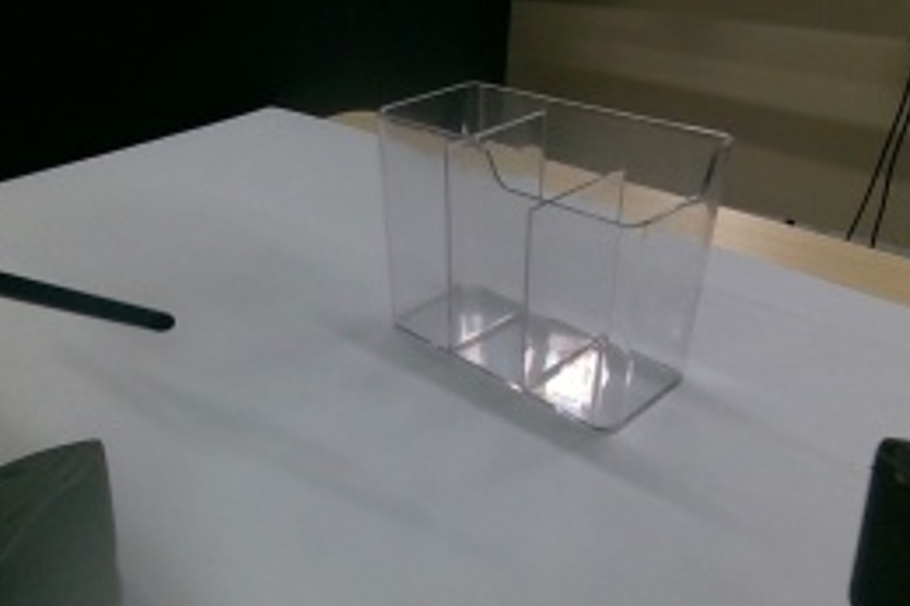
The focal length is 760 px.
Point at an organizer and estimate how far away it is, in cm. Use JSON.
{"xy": [519, 225], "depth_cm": 27.5}
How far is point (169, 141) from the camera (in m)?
0.618
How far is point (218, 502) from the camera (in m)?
0.273
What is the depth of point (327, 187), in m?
0.520
